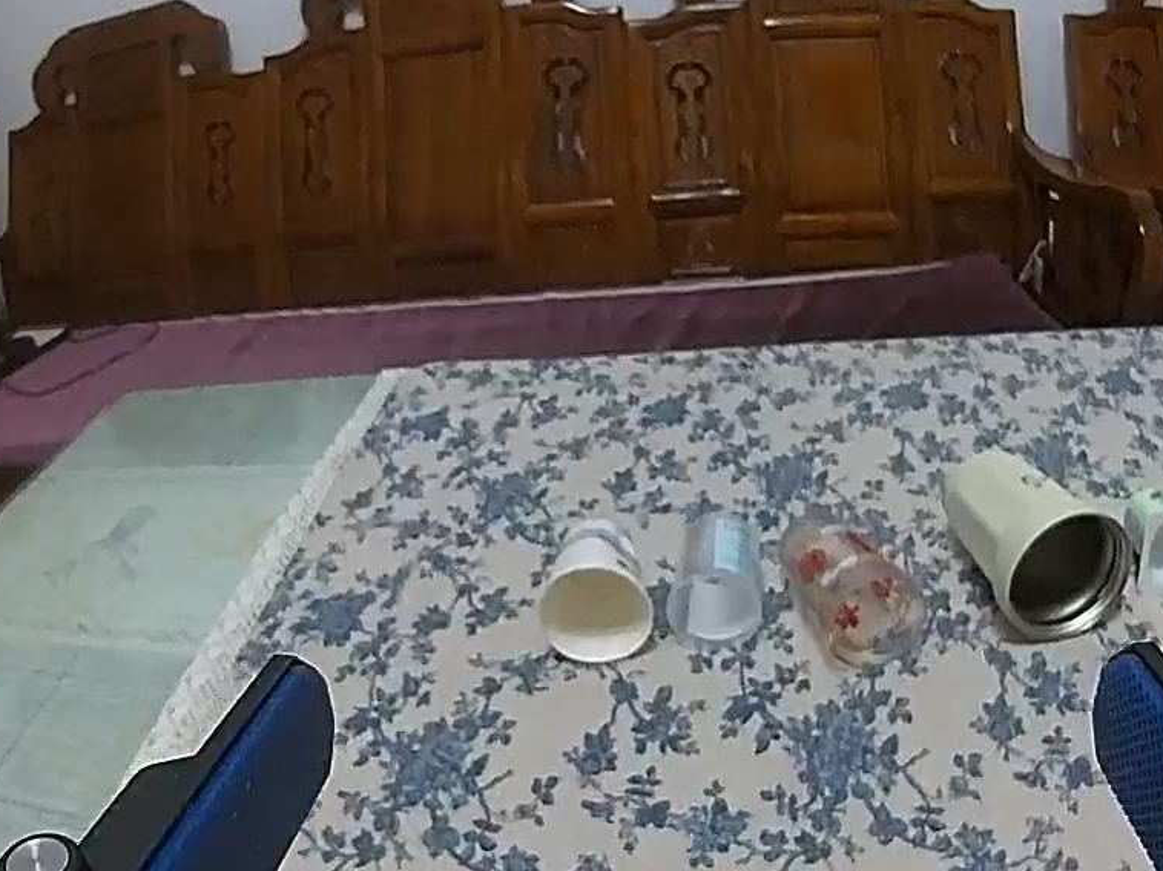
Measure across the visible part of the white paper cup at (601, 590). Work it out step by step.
Actual size ≈ 6.8 cm
Edge pixels: (538, 604), (645, 581)
Size in the image = √((645 - 538)² + (604 - 581)²) = 109 px
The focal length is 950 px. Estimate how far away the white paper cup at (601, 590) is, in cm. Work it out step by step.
Distance = focal length × actual size / size in the image = 950 × 6.8 / 109 = 59.3 cm
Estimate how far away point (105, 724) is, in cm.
51.2
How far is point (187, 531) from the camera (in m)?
0.741
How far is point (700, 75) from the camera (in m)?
1.605
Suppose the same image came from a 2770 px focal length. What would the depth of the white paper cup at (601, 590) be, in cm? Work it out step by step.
Distance = focal length × actual size / size in the image = 2770 × 6.8 / 109 = 172.8 cm
